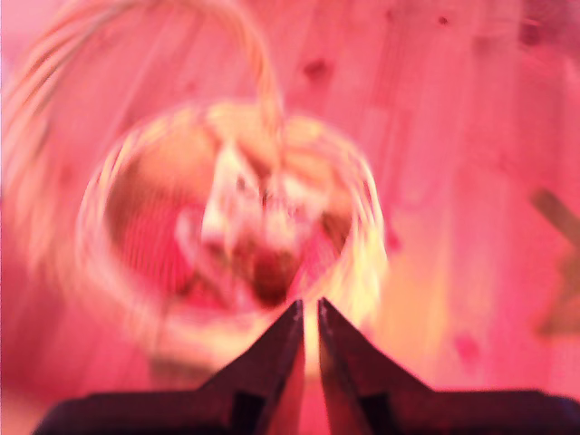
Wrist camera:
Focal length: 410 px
Give the depth of pixel <194, 27> relative to the camera.
=> Approx. 0.522 m.
Of the two, pixel <359, 307> and pixel <60, 382>, which one is farther back?
=> Pixel <60, 382>.
Not the pixel distance, the real one: how far is pixel <194, 27> from pixel <19, 193>?
=> Approx. 0.286 m.
